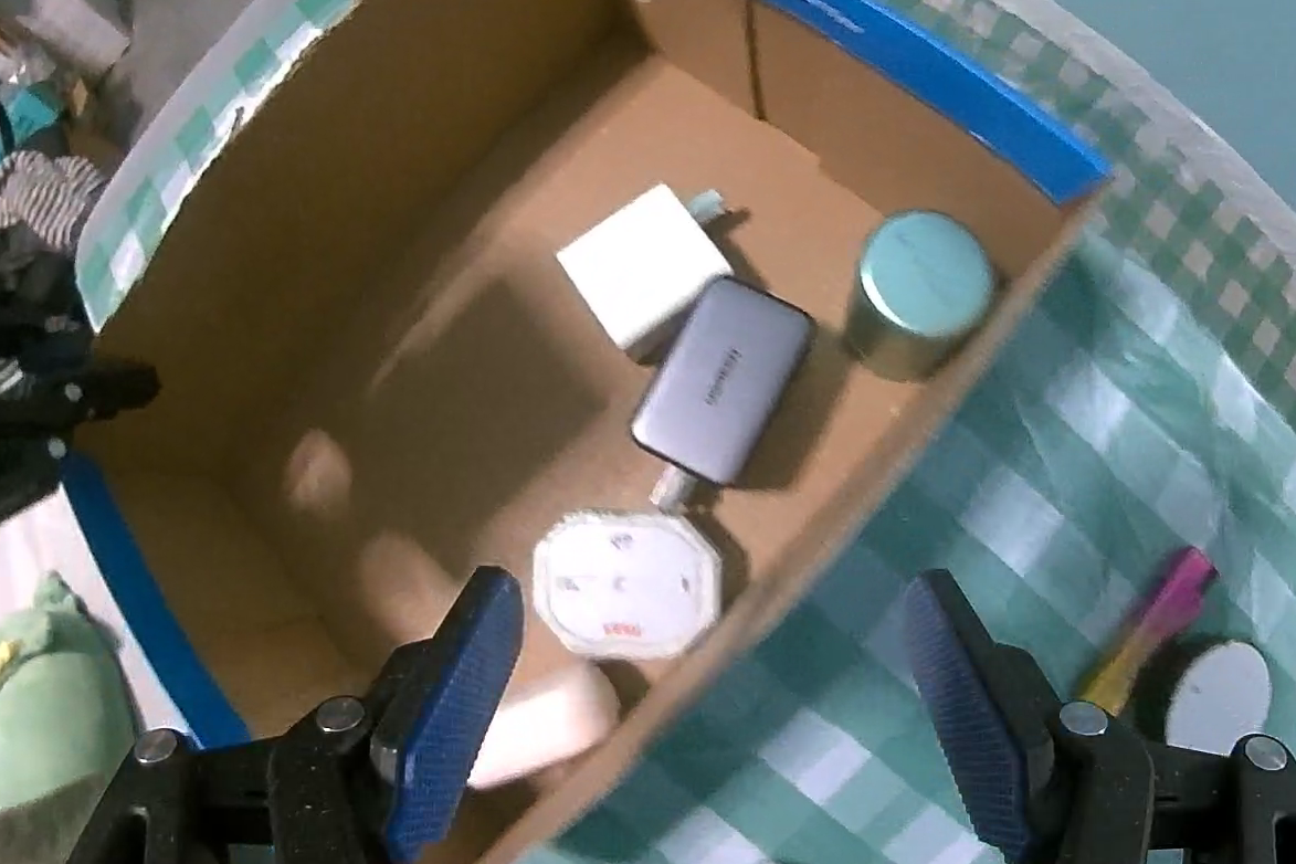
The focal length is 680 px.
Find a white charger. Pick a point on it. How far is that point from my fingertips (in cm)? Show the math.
Where the fingertips would meet: at (720, 597), depth ≈ 12.9 cm
White charger: at (645, 263), depth ≈ 24.4 cm
Forward = object depth - fingertip depth = 24.4 - 12.9 = 11.5 cm
Right of the fingertips ≈ -2.6 cm
Down from the fingertips ≈ -8.9 cm
Straight-line distance = sqrt(forward^2 + right^2 + down^2) = sqrt(11.5^2 + (-2.6)^2 + (-8.9)^2) = 14.8 cm
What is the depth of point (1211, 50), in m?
0.46
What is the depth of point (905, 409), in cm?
23.8
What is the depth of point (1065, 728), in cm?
7.0
